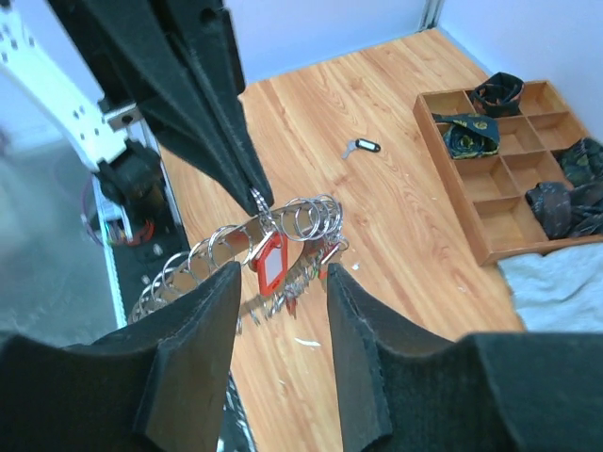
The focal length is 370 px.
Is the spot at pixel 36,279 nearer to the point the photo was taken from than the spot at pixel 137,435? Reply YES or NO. NO
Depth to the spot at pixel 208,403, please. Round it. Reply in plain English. About 10 cm from the camera.
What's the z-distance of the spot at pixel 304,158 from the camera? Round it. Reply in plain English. Roughly 69 cm.
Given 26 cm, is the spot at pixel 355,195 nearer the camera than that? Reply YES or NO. NO
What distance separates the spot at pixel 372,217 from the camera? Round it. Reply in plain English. I'd say 61 cm.
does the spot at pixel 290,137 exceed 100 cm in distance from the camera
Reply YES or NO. NO
